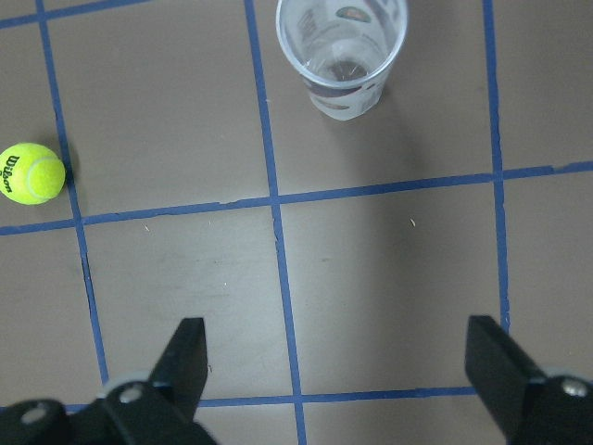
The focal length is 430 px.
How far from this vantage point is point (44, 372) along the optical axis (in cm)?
54.3

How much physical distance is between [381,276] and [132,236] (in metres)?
0.290

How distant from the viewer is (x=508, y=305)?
0.469 meters

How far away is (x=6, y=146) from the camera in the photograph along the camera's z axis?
20.00 inches

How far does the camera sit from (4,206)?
0.518 m

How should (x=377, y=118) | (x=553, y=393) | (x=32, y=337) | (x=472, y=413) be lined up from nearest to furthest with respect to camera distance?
1. (x=553, y=393)
2. (x=377, y=118)
3. (x=472, y=413)
4. (x=32, y=337)

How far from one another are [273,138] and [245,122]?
0.036m

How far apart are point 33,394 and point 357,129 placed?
1.703 feet

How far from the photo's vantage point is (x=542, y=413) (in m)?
0.091

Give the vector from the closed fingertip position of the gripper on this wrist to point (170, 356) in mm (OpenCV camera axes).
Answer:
(-48, -2, -41)

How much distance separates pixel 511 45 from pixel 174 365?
1.499 ft

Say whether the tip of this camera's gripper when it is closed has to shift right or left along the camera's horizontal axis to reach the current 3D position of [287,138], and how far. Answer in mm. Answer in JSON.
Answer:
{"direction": "left", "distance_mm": 29}

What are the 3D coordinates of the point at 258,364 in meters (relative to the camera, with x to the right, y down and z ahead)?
(-0.053, 0.169, 0.510)

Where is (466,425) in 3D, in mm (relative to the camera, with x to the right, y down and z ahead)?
(185, 233, 492)

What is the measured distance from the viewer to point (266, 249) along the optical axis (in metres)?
0.491

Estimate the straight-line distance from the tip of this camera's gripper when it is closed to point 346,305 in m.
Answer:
0.337

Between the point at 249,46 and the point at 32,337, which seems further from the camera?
the point at 32,337

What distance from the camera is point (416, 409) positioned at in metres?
0.496

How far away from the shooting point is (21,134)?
504mm

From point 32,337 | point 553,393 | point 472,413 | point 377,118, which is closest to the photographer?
point 553,393

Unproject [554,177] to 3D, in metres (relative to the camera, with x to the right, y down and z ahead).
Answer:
(0.259, -0.045, 0.447)

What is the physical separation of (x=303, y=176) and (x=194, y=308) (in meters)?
0.201

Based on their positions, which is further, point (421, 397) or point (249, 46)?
point (421, 397)

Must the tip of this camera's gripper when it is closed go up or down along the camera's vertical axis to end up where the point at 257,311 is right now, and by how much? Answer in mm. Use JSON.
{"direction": "down", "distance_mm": 65}

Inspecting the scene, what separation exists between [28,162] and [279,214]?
268mm

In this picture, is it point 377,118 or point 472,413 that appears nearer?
point 377,118

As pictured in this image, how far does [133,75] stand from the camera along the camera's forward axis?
48.1 centimetres
